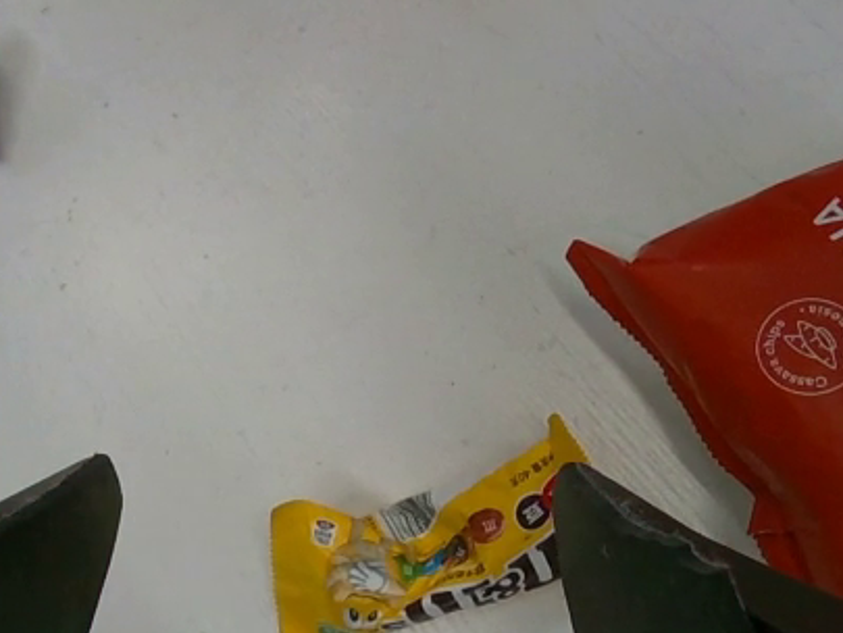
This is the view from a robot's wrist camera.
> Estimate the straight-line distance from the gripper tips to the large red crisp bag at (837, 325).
146 mm
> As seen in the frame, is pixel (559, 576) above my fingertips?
no
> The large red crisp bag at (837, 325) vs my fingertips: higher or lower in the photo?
higher
